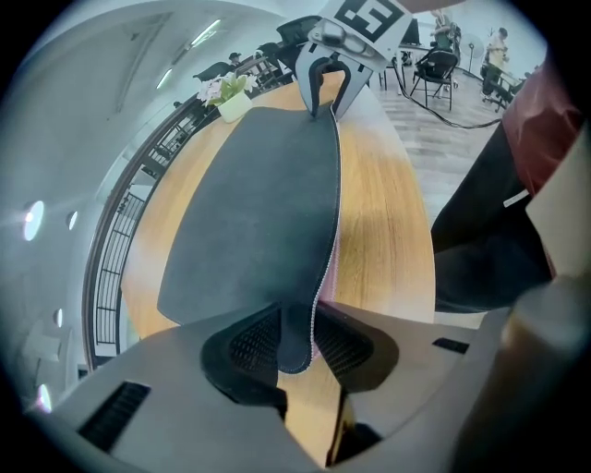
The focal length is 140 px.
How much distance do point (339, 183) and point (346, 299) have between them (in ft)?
0.376

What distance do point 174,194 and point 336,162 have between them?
1.640 feet

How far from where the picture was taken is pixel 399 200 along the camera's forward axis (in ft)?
0.393

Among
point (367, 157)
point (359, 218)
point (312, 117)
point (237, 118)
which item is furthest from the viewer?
point (237, 118)

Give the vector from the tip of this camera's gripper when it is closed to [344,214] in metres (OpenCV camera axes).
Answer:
(0.041, -0.074, 0.026)

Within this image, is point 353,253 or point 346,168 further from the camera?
point 346,168

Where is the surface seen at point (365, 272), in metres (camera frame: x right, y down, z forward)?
(0.059, 0.033, 0.110)

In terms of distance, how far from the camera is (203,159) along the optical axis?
1.234ft

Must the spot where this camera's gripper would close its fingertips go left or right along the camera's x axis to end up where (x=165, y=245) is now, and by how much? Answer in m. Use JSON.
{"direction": "left", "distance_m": 0.328}

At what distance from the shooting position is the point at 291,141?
0.531ft

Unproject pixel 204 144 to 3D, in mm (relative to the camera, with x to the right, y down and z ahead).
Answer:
(-378, -374, 459)

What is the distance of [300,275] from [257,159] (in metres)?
0.149

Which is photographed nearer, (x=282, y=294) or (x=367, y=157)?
(x=282, y=294)

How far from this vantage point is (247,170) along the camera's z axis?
0.159m

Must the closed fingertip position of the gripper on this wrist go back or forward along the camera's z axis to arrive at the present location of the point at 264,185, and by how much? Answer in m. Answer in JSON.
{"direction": "forward", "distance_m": 0.037}

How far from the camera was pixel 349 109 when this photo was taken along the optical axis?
20.7cm

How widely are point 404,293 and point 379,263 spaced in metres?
0.033

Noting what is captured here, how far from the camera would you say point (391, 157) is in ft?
0.456

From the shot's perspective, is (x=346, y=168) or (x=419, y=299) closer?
(x=419, y=299)

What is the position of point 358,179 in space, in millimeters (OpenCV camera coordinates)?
(71, -63, 145)

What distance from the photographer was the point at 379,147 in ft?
0.494

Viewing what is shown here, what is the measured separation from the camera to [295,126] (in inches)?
6.85

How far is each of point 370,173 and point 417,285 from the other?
0.410 ft

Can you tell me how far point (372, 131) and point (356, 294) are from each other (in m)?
0.222

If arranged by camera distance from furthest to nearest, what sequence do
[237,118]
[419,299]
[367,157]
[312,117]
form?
[237,118] → [312,117] → [367,157] → [419,299]

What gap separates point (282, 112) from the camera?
195mm

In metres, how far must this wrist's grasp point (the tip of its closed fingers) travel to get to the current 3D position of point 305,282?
0.014
